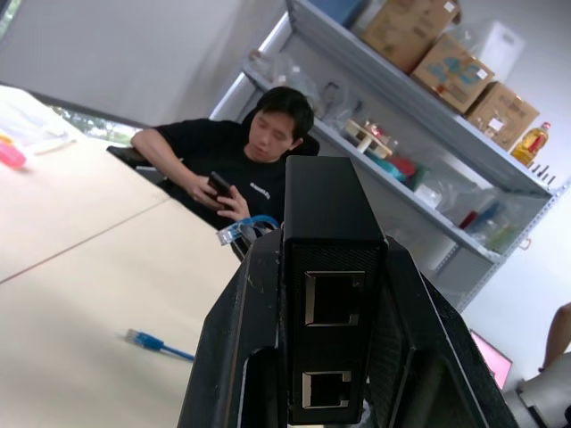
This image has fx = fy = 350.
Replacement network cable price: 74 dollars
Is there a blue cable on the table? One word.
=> Yes
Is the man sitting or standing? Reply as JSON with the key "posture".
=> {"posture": "sitting"}
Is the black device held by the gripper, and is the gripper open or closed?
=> Closed on the black device
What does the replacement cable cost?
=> The replacement network cable costs 74 dollars.
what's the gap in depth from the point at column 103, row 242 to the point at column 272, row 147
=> ~30.6 inches
